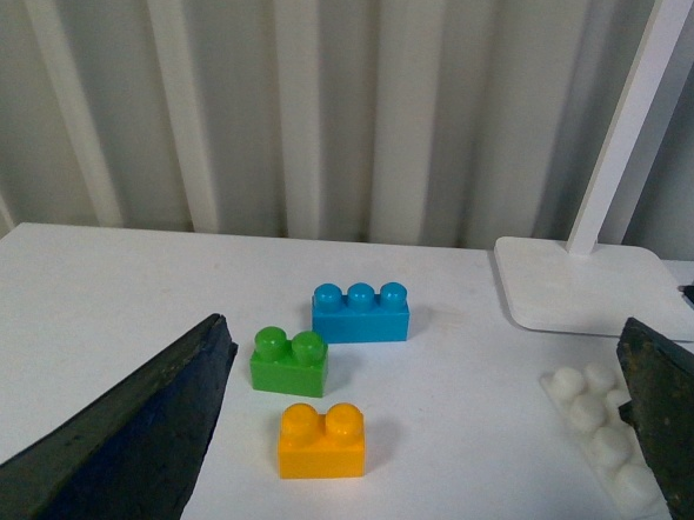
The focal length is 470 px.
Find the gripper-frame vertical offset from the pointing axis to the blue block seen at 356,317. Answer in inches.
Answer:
It's 8.9 inches down.
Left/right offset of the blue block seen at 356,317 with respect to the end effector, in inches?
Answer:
That's 1.1 inches to the left.
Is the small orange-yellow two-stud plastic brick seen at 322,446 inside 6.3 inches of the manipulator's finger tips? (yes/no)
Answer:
No
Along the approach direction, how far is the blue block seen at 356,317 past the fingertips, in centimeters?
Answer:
Roughly 28.6 centimeters ahead of the tips.
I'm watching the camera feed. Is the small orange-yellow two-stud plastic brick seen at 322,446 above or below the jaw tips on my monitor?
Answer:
In the shot, the small orange-yellow two-stud plastic brick seen at 322,446 is below the jaw tips.
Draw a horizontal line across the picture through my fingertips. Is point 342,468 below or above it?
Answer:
Point 342,468 appears below the fingertips in the picture.
